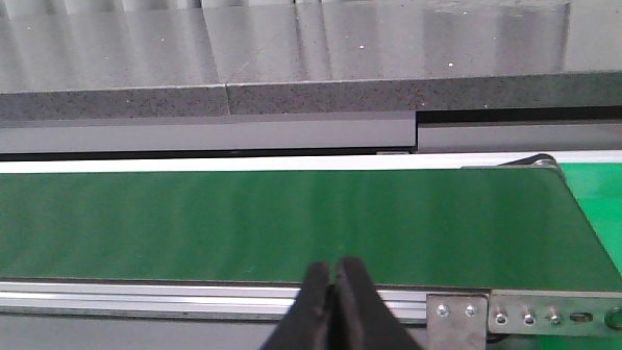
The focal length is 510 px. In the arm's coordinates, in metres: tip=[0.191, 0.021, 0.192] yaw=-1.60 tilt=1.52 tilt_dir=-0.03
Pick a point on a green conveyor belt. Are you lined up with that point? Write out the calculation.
Green conveyor belt: pixel (282, 224)
Spot straight below the gripper: below the picture
Error right in the picture ≈ -0.045 m
Error up in the picture ≈ 0.224 m
Picture right, in the arm's axes = (cos(yaw), sin(yaw)) = (cos(-1.60), sin(-1.60)) = (-0.029, -1.000)
Picture up, in the arm's axes = (-sin(yaw), cos(yaw)) = (1.000, -0.029)
Move = error right × picture right + error up × picture up = -0.045 × (-0.029, -1.000) + 0.224 × (1.000, -0.029) = (0.225, 0.039) m
Target = tip + move = (0.191, 0.021) + (0.225, 0.039) = (0.416, 0.060) m
Length of the move = √(0.225² + 0.039²) = 0.228 m
Lined up (within 0.02 m)? 0.228 ≥ 0.02, so no
